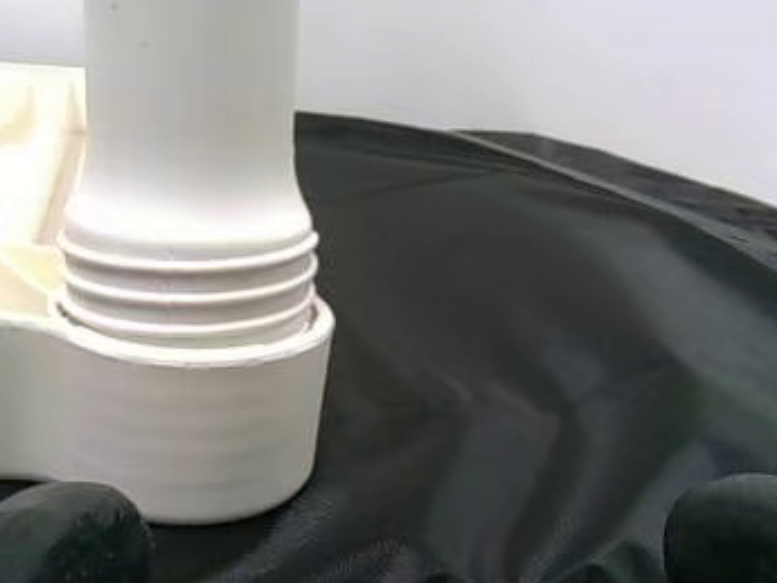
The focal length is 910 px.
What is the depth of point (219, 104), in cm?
15.9
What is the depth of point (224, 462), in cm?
17.3
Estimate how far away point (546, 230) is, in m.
0.34
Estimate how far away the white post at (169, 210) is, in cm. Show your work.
Actual size ≈ 4.4 cm
Edges: (66, 210), (305, 210)
Apparent size = 305 - 66 = 239 px
Distance = focal length · actual size / apparent size = 910 · 4.4 / 239 = 16.8 cm
